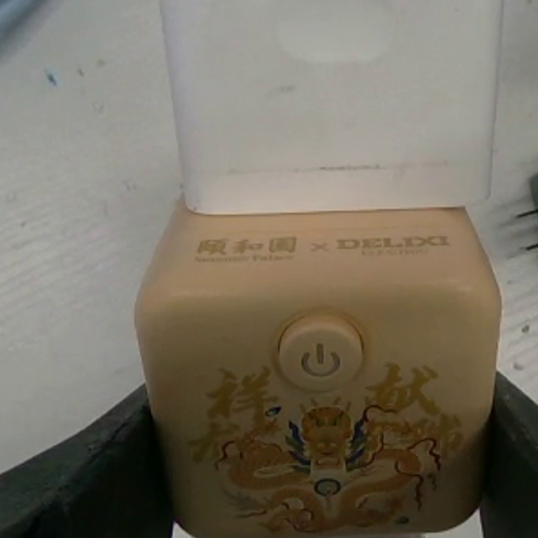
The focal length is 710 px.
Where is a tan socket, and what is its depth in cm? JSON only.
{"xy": [318, 346], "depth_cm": 10.4}
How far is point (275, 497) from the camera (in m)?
0.118
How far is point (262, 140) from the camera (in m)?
0.112
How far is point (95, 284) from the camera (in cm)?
25.8
